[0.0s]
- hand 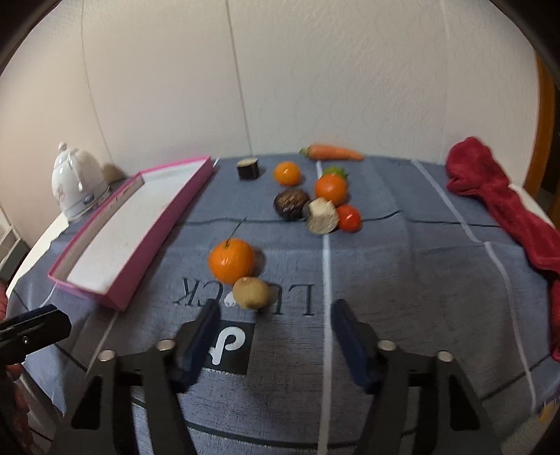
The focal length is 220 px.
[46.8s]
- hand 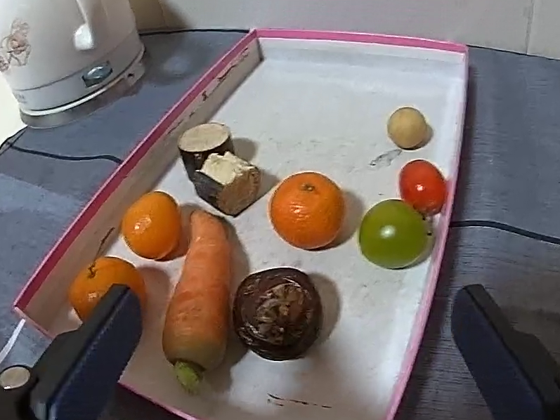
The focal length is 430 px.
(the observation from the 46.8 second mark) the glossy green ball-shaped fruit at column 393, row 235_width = 3.4cm.
